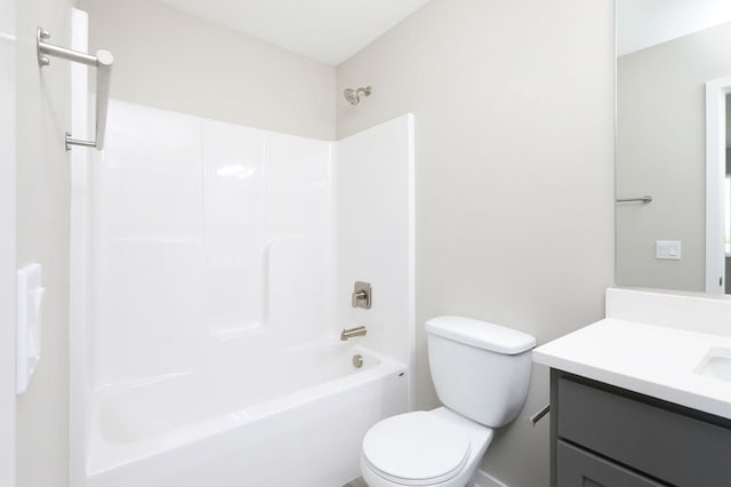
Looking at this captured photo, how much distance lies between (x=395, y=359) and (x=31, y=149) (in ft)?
6.01

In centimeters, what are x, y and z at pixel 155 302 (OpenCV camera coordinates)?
(-110, 31, 182)

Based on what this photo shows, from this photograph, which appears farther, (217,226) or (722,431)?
(217,226)

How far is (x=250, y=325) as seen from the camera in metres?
2.13

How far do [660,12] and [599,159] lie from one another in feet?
1.62

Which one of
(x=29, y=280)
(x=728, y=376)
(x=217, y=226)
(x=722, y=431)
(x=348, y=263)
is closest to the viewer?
(x=29, y=280)

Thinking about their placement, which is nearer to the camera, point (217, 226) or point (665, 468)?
point (665, 468)

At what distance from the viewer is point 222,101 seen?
6.83ft

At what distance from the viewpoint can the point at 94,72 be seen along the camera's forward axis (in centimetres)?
170

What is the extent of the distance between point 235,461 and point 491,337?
1093mm

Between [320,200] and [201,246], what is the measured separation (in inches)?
33.2

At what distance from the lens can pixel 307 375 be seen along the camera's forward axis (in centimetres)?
228

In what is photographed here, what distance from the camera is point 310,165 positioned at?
2.39 m

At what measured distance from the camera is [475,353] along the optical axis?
4.61 feet

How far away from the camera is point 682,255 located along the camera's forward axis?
110cm

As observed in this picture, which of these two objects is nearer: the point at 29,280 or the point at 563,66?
the point at 29,280

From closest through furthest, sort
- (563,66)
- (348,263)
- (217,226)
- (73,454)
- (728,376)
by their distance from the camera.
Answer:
1. (728,376)
2. (73,454)
3. (563,66)
4. (217,226)
5. (348,263)

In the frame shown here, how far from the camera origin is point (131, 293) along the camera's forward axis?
1753 mm

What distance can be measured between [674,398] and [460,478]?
753 millimetres

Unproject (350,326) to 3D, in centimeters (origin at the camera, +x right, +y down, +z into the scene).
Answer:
(-11, 57, 238)

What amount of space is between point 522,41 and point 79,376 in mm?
2101

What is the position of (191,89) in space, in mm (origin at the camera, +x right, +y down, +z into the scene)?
(-1000, -882, 1978)

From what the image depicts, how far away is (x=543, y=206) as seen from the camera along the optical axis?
1418 millimetres
